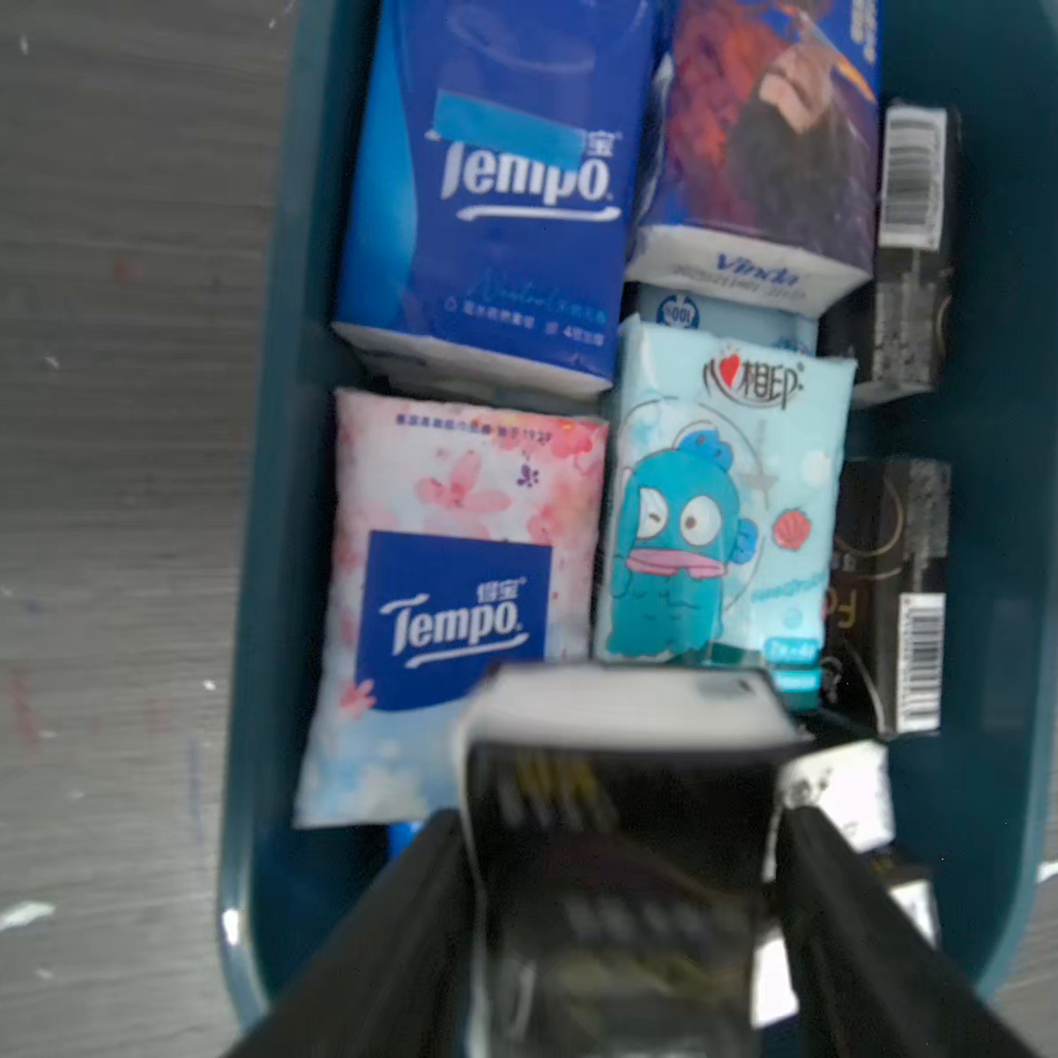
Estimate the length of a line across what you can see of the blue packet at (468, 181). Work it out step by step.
Physical span ≈ 5.1 cm
Opposite edges: (356, 167), (632, 203)
Apparent span = √((632 − 356)² + (203 − 167)²) = 278 px
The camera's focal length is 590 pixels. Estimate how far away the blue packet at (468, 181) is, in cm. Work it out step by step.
Distance from the camera = focal length × physical span ÷ apparent span = 590 × 5.1 ÷ 278 = 10.8 cm
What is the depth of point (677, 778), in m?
0.08
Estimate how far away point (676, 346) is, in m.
0.12
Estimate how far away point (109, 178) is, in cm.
14.5
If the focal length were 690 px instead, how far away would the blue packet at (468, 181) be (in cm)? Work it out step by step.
Distance from the camera = focal length × physical span ÷ apparent span = 690 × 5.1 ÷ 278 = 12.7 cm
